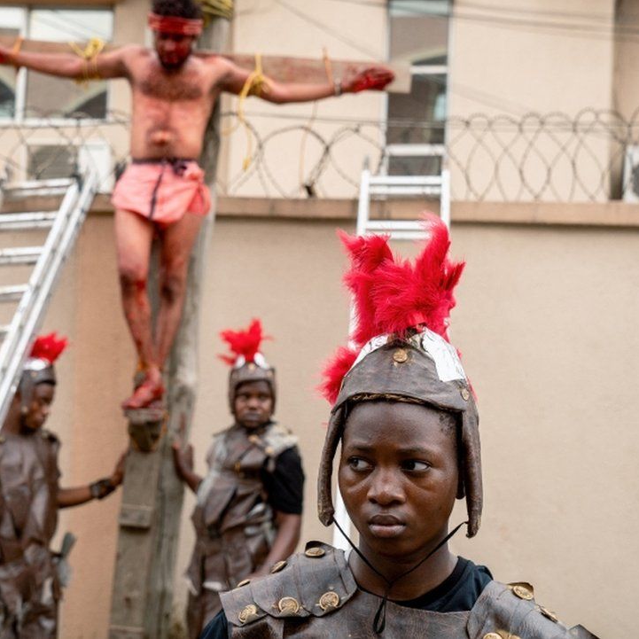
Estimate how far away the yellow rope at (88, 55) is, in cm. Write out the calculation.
Opposite edges: (88, 40), (88, 82)
True size ~ 20.3 cm
Size in pixels = 82 - 40 = 42 px
Focal length ~ 1630 px
Depth = focal length * true size / size in pixels = 1630 * 20.3 / 42 = 787.8 cm
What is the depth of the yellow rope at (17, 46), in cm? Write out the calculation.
Opposite edges: (21, 36), (14, 54)
True size ~ 9.4 cm
Size in pixels = sqrt((21 - 14)**2 + (54 - 36)**2) = 19 px
Depth = focal length * true size / size in pixels = 1630 * 9.4 / 19 = 806.4 cm
